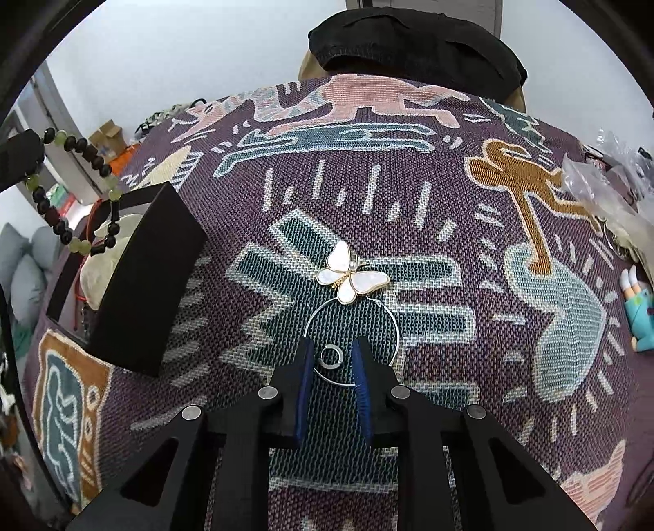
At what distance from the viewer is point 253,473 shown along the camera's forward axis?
45mm

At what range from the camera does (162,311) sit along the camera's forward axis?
0.13m

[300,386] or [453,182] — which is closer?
[300,386]

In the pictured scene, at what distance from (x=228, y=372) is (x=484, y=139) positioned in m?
0.33

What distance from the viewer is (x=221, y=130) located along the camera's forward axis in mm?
286

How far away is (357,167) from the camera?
0.20m

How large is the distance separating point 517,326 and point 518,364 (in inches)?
0.93

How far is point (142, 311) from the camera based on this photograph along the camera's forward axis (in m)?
0.12

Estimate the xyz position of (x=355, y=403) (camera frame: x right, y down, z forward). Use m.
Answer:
(0.012, 0.060, 0.113)

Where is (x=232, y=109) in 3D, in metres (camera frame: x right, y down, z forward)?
(-0.157, -0.276, 0.312)

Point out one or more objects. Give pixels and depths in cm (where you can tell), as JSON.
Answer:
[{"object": "thin wire hoop", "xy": [352, 339]}, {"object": "small silver ring", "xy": [331, 358]}, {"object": "small doll", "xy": [638, 311]}, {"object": "box", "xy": [147, 282], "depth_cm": 12.0}, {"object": "white butterfly brooch", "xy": [352, 278], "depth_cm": 14.1}]

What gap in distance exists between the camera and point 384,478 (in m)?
0.09

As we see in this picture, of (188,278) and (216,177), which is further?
(216,177)

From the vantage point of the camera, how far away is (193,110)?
1.049 feet

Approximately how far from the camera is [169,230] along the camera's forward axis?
13.5 cm

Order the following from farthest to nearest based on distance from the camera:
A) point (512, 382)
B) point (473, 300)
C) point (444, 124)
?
1. point (444, 124)
2. point (473, 300)
3. point (512, 382)

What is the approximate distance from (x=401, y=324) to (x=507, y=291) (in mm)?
75

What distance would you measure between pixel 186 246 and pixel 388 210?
14.5 cm
